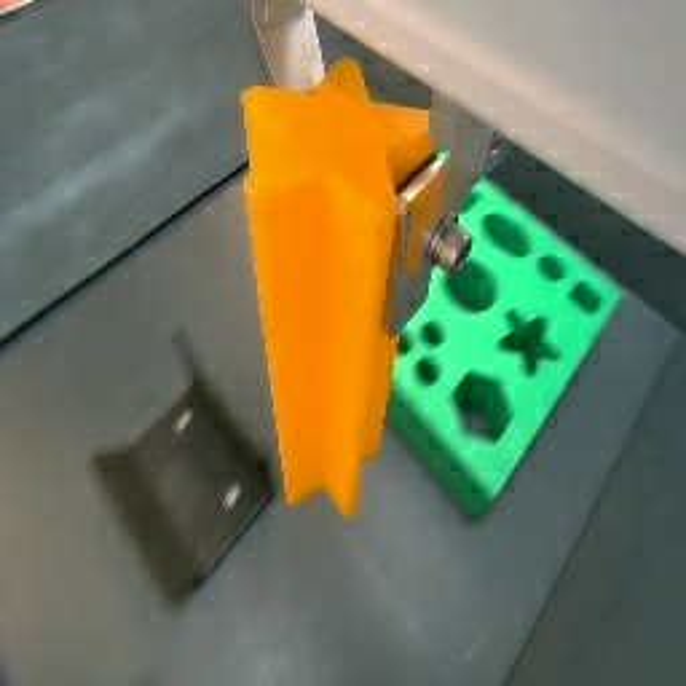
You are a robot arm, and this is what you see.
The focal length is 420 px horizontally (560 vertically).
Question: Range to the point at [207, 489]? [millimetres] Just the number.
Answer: 373

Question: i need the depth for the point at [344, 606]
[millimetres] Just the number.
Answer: 342

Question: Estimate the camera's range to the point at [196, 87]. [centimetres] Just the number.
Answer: 52.0

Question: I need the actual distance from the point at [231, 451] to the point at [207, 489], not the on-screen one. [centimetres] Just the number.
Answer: 3.2

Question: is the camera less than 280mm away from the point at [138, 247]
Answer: No

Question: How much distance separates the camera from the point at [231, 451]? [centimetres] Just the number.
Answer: 38.8

